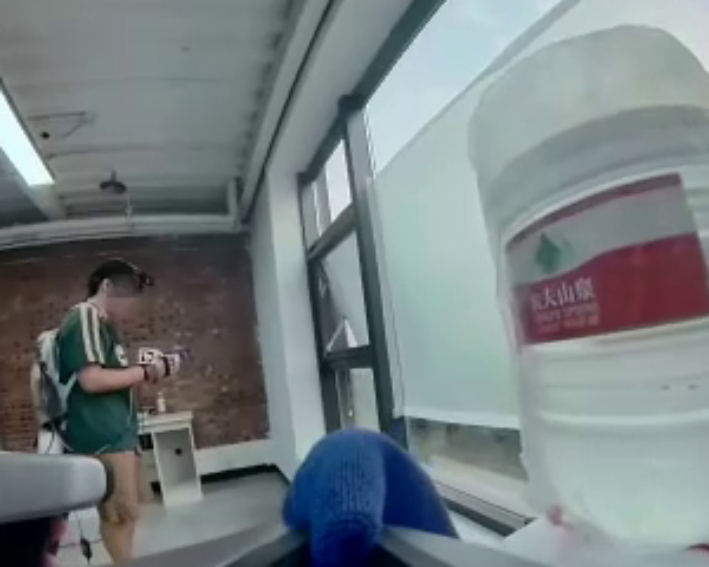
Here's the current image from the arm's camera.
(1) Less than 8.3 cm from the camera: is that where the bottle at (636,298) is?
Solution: nope
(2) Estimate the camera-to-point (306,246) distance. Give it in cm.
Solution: Approximately 284.1 cm.
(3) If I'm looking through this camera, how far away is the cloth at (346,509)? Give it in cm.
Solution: 8.2 cm from the camera.
